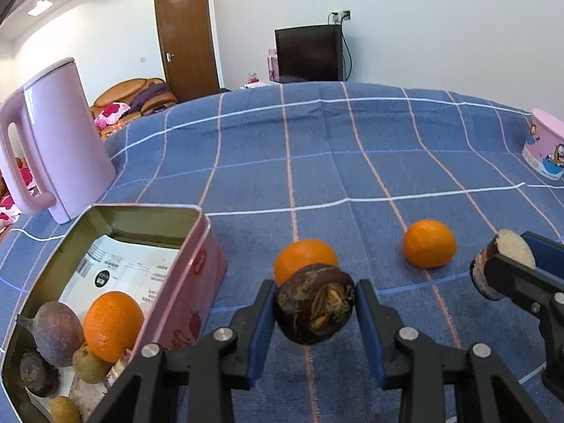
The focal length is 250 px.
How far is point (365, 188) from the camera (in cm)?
23.4
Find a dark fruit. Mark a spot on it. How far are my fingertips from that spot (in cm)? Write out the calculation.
Where the fingertips would meet: pixel (315, 288), depth ~ 13.1 cm
Dark fruit: pixel (313, 306), depth ~ 9.9 cm
Forward = object depth - fingertip depth = 9.9 - 13.1 = -3.2 cm
Right of the fingertips ~ -0.1 cm
Down from the fingertips ~ -0.1 cm
Distance = sqrt(forward**2 + right**2 + down**2) = sqrt((-3.2)**2 + (-0.1)**2 + (-0.1)**2) = 3.2 cm
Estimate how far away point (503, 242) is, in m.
0.108
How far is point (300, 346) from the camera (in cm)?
12.9
